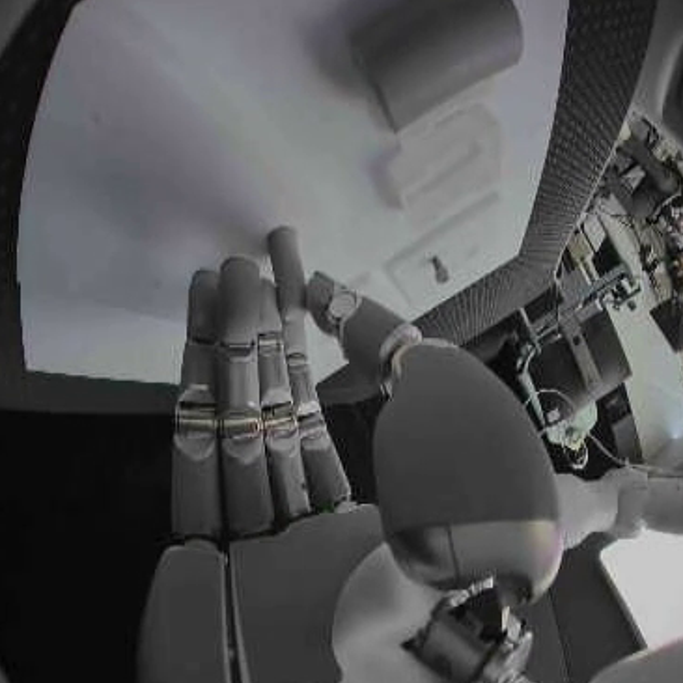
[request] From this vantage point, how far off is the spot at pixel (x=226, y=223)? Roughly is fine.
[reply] 12 centimeters
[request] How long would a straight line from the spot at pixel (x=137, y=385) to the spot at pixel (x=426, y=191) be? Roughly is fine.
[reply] 30 centimeters
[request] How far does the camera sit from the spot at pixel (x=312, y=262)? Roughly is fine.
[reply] 17 centimeters
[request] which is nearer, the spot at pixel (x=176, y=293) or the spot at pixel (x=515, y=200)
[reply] the spot at pixel (x=176, y=293)
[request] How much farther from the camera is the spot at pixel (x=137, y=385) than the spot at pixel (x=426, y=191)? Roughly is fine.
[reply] 6 centimeters
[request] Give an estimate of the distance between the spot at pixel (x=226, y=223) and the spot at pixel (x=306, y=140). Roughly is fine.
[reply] 5 centimeters
